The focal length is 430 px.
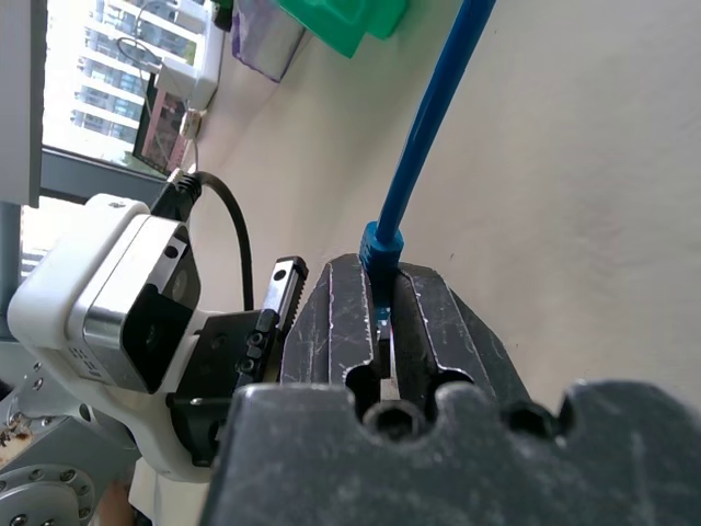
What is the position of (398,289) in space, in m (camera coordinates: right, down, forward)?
(0.011, 0.006, 0.092)

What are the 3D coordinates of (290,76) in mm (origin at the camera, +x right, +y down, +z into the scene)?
(-46, -161, 369)

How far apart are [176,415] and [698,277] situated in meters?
0.15

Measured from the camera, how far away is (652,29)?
0.11 metres

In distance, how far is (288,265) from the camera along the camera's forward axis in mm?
175

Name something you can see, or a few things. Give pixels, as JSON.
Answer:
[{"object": "cable", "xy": [428, 143]}]

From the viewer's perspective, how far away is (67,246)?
113mm

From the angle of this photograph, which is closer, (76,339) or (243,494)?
(243,494)

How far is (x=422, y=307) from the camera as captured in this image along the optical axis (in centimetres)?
7.6

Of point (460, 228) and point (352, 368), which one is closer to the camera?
point (352, 368)

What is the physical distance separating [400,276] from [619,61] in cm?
9.0

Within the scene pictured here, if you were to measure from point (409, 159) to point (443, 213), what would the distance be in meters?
0.09

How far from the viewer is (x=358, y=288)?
8.0 cm

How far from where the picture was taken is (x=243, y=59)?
373mm

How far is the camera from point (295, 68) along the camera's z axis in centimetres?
36.5

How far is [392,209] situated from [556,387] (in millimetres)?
67

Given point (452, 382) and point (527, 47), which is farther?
point (527, 47)

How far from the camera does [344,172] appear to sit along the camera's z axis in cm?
24.6
